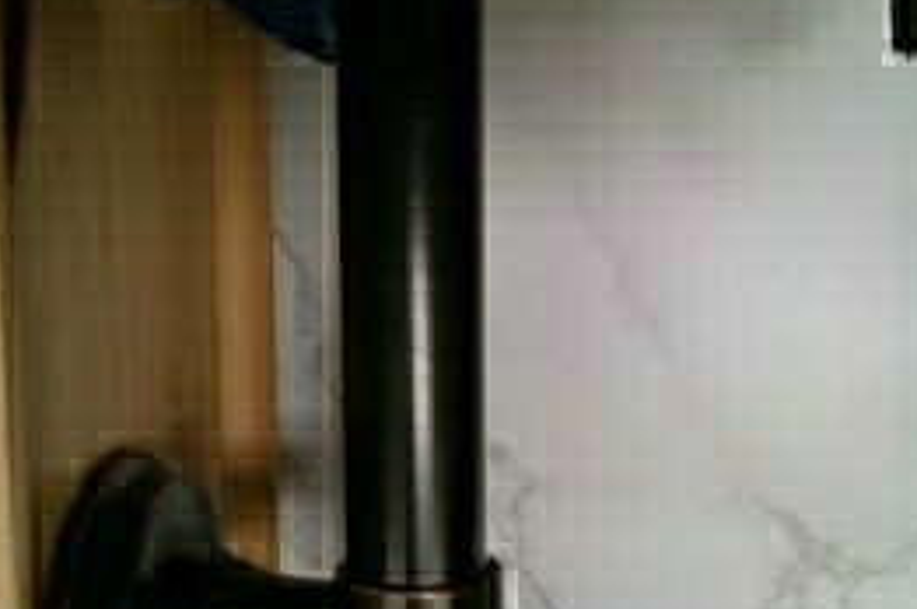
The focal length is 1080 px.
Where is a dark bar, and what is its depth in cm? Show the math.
Location: (411, 43)
Edges: (342, 257), (482, 256)
Size in pixels = √((482 - 342)² + (257 - 256)²) = 140 px
True size ≈ 2.0 cm
Depth = focal length · true size / size in pixels = 1080 · 2.0 / 140 = 15.4 cm
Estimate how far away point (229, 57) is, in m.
0.218
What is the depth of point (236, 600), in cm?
16.3
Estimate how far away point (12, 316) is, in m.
0.121
